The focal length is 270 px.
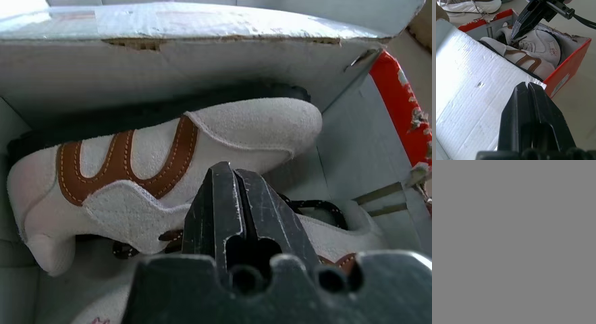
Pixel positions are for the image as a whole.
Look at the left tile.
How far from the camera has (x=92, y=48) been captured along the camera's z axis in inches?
4.16

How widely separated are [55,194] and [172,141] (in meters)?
0.061

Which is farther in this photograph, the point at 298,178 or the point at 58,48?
the point at 298,178

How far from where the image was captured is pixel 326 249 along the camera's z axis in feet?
0.409

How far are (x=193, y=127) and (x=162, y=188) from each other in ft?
0.110

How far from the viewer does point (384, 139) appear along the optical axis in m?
0.143

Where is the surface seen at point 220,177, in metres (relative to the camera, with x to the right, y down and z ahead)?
(0.002, 0.005, 0.082)

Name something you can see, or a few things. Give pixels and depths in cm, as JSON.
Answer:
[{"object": "shoes", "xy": [170, 158], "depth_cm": 12.9}]

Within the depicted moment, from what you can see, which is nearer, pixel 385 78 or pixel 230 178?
pixel 230 178

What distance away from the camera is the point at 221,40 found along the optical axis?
112 millimetres

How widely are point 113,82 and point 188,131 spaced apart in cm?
4.2

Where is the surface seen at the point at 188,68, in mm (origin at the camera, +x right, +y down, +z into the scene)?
(-11, -43, 123)

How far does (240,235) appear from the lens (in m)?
0.062

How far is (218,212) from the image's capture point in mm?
69

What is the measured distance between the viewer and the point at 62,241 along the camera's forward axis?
0.134 m

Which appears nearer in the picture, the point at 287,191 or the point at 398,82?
the point at 398,82

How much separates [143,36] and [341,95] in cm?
12.6

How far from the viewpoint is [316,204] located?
6.38 inches
